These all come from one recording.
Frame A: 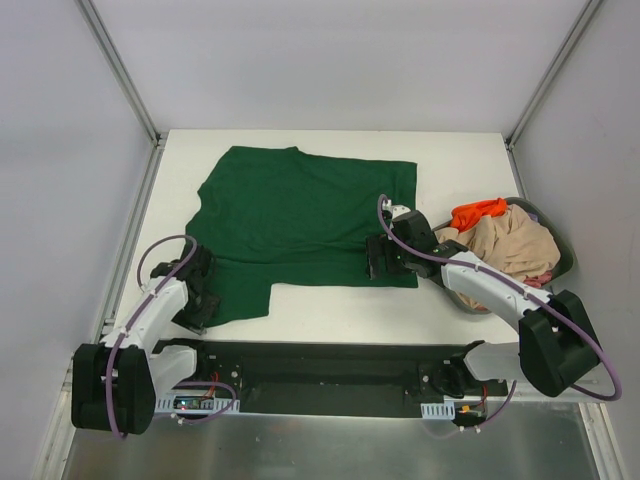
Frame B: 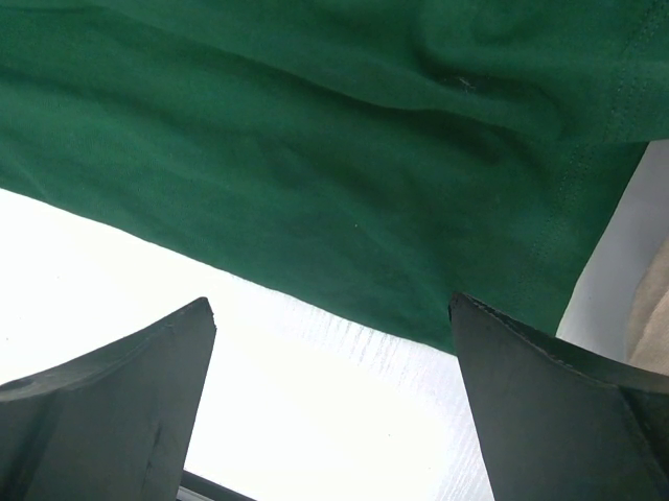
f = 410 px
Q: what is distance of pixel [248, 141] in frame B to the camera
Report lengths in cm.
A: It's 19.6 cm away.
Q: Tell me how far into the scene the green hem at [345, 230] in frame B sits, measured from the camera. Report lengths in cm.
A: 20.0 cm or so.
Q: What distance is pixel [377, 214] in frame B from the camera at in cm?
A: I'd estimate 19.3 cm.
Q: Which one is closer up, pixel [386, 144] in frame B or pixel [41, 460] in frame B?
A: That would be pixel [41, 460] in frame B.
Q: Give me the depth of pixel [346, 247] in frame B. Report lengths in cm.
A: The camera is 20.3 cm from pixel [346, 247] in frame B.
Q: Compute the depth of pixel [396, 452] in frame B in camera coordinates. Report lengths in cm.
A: Approximately 23.6 cm.
